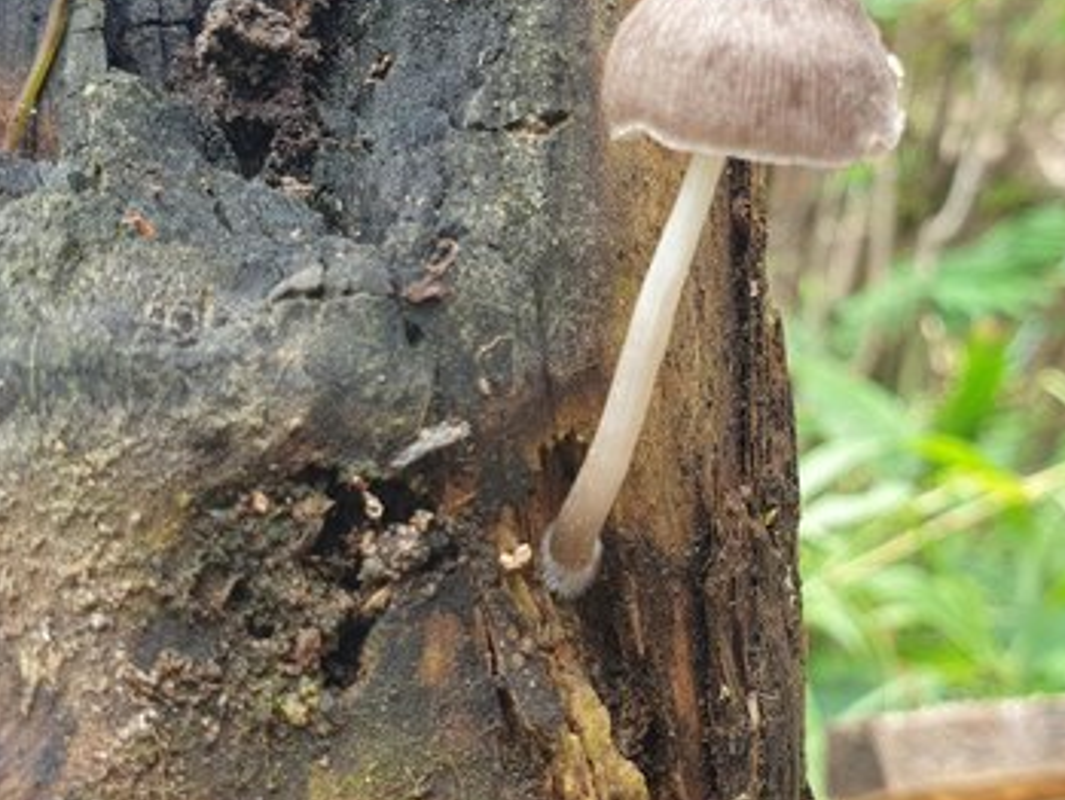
Roughly how far is the mushroom located at (718, 102) from the white mushroom stem located at (630, 389) in the actual scene? Reply in plain English. As the crow flies, the mushroom located at (718, 102) to the white mushroom stem located at (630, 389) is 29mm.
Can u tell how long the white mushroom stem located at (630, 389) is
Reply in plain English. From one end to the other, the white mushroom stem located at (630, 389) is roughly 41mm.
In the real world, how wide is the white mushroom stem located at (630, 389)? Reply in plain English. The width of the white mushroom stem located at (630, 389) is 4mm.
